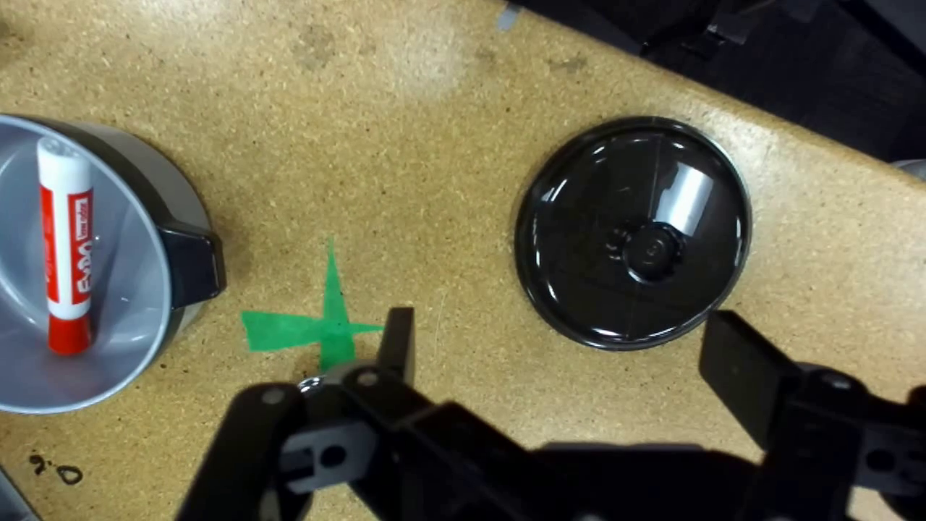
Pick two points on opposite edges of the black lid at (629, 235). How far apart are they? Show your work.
True span ≈ 12.1 cm
Endpoints: (546, 319), (718, 147)
Span in the image = sqrt((718 - 546)^2 + (319 - 147)^2) = 243 px
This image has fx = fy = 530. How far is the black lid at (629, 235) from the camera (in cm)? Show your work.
Depth = focal length * true span / span in the image = 530 * 12.1 / 243 = 26.4 cm
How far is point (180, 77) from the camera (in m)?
0.249
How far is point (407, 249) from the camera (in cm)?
27.8
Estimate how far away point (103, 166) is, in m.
0.203
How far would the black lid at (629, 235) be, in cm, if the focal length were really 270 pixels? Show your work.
Depth = focal length * true span / span in the image = 270 * 12.1 / 243 = 13.4 cm
